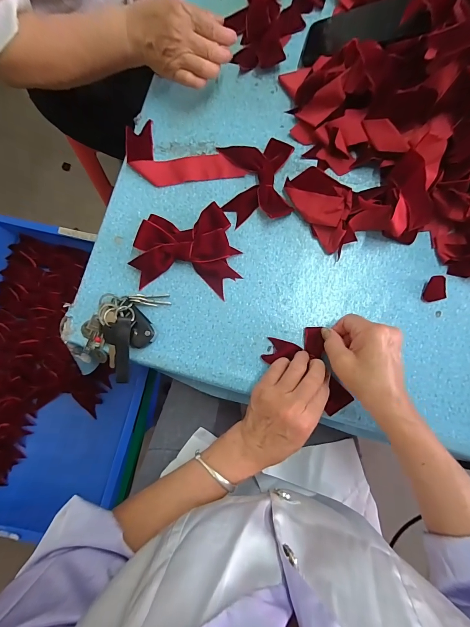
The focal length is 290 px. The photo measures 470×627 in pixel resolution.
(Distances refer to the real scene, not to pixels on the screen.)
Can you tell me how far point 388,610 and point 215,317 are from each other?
308 mm

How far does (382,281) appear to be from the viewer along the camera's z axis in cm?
39.5

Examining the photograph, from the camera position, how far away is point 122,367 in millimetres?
390

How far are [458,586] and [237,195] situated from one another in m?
0.491

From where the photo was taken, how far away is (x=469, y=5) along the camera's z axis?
340 mm

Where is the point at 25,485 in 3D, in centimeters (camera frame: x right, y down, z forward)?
(-41.4, 34.1, 57.8)

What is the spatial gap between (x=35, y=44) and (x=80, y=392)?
549 millimetres

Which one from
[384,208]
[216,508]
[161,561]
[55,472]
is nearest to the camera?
[161,561]

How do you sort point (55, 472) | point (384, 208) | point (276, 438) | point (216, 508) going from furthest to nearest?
1. point (55, 472)
2. point (384, 208)
3. point (276, 438)
4. point (216, 508)

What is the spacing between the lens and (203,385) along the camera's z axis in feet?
1.518

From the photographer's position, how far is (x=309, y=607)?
0.190 m

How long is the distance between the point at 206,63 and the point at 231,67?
8.5 centimetres

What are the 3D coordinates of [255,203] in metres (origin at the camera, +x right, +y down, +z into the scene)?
(0.028, -0.155, 0.411)

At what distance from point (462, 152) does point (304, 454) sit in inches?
18.04

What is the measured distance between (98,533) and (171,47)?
1.834 feet

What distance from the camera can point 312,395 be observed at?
0.322m

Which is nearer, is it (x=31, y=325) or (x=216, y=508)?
(x=216, y=508)

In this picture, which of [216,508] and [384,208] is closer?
[216,508]

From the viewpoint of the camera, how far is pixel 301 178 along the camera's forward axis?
1.343ft

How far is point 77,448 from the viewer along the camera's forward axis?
586mm

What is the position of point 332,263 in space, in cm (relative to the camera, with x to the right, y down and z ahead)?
(13.2, -6.8, 39.8)

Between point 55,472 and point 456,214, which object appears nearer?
point 456,214

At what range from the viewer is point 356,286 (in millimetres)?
393
